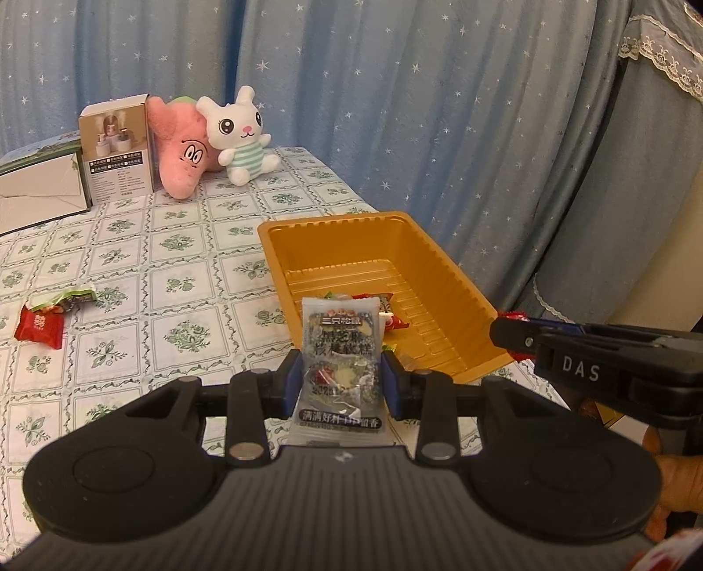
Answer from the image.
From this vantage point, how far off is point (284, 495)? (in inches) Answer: About 1.9 in from the camera.
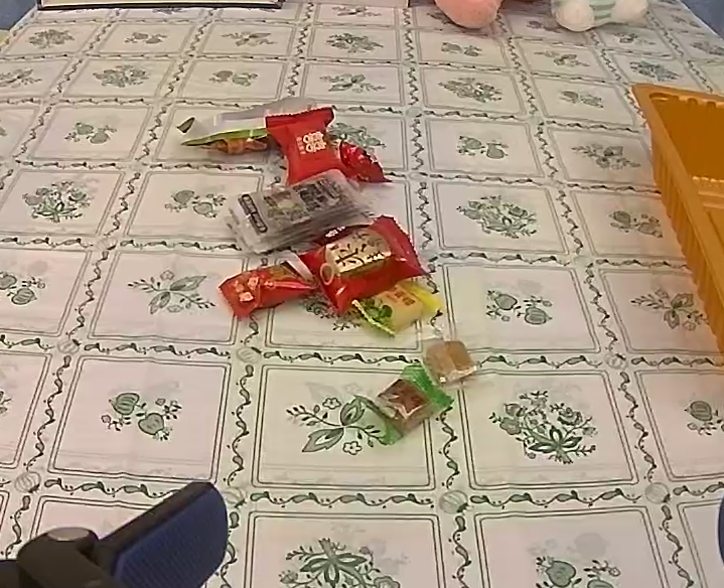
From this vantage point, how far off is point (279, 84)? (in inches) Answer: About 23.9 in from the camera.
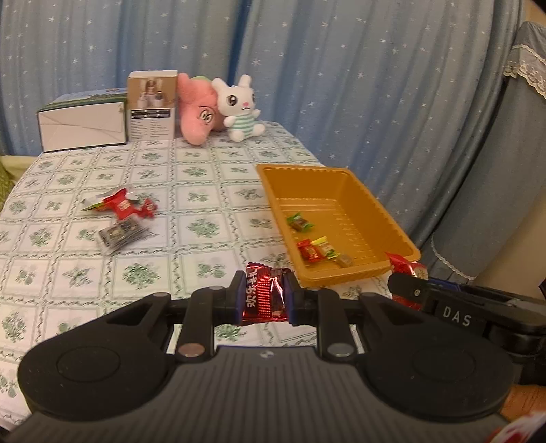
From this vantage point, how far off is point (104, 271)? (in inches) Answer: About 11.8 in from the camera.
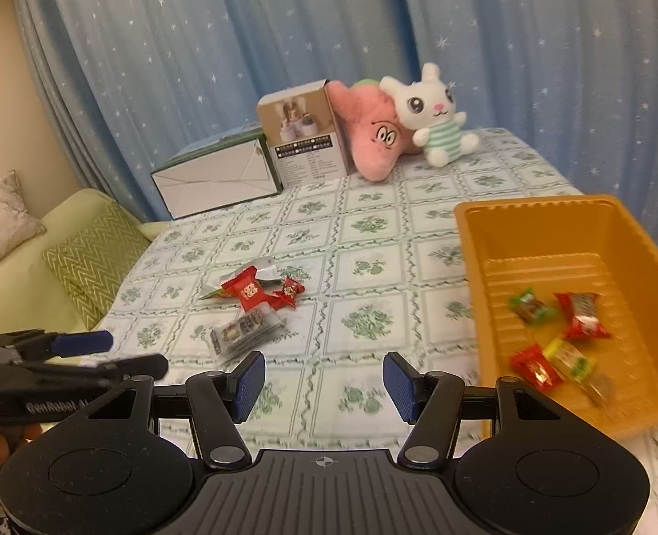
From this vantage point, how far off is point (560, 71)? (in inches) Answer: About 21.4 in from the camera.
